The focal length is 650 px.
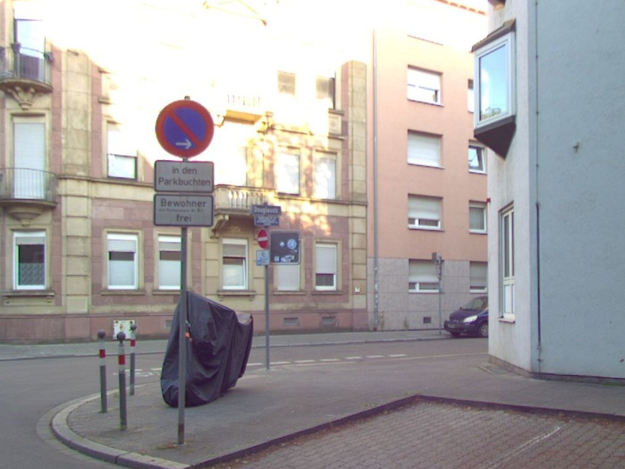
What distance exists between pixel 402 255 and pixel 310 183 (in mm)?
5101

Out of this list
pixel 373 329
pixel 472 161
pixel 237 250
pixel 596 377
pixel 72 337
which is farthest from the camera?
pixel 472 161

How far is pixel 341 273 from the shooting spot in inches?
1018

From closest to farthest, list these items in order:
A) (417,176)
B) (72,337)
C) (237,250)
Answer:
(72,337) < (237,250) < (417,176)

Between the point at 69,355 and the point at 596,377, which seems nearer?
the point at 596,377

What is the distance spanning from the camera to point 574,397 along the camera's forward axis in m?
8.26

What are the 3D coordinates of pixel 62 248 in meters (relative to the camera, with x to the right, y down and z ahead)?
(-7.82, 0.44, 20.82)

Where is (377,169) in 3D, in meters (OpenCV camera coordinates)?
(2.73, -2.61, 27.04)

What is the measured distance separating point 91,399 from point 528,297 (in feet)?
23.2

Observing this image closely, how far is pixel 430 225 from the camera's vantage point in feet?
94.8

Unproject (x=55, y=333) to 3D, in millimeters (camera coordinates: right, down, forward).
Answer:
(-7957, 3030, 20448)

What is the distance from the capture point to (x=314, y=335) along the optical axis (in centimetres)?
2482

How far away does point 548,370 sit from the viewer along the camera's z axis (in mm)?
9873

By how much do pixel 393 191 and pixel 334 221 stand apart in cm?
320

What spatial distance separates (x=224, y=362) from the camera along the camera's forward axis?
9124 mm

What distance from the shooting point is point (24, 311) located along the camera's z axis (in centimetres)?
2034

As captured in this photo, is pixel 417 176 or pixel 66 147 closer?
pixel 66 147

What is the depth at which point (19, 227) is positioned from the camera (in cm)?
2065

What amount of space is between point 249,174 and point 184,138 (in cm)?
1757

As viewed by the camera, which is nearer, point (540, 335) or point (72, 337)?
point (540, 335)

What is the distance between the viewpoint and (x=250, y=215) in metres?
13.1

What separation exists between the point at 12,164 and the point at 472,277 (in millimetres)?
19156

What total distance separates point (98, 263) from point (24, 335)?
3049 millimetres
